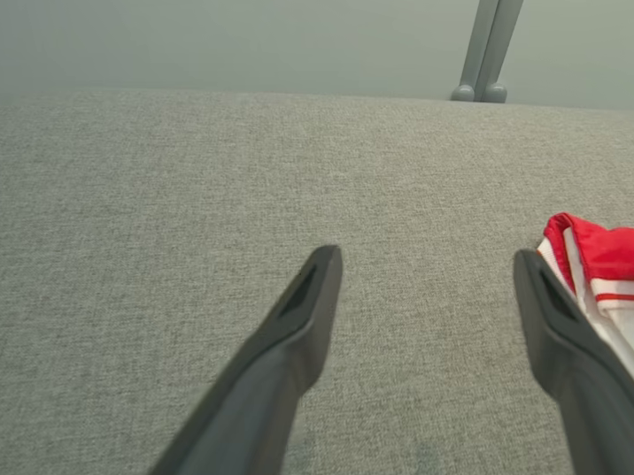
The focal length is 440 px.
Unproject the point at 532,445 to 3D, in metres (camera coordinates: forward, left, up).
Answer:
(0.143, -0.076, -0.076)

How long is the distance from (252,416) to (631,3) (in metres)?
0.67

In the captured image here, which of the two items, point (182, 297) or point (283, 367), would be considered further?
point (182, 297)

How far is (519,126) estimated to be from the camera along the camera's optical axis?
302mm

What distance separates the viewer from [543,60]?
53.9 cm

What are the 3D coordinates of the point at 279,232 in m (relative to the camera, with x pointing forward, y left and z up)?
(0.213, 0.017, 0.002)

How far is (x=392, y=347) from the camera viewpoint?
0.561 feet

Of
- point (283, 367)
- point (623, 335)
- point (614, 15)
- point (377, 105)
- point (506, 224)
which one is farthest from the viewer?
point (614, 15)

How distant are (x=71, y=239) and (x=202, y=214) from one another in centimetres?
5.3

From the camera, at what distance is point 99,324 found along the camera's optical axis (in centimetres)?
18.0

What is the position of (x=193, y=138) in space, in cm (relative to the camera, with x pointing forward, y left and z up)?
(26.8, 6.9, 5.7)

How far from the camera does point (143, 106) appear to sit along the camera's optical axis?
0.29 metres

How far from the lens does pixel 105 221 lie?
0.22m

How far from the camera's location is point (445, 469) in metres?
0.14

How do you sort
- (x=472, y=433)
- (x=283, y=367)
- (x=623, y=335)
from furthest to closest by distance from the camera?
1. (x=623, y=335)
2. (x=472, y=433)
3. (x=283, y=367)

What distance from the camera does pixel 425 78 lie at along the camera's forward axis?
554mm

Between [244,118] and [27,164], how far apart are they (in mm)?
114

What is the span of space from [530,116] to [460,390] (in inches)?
9.85

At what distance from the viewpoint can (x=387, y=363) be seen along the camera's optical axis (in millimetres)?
166

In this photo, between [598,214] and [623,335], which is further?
[598,214]

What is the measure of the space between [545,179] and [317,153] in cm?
14.1

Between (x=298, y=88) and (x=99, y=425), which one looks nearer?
(x=99, y=425)

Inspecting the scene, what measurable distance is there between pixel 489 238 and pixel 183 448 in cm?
18.3
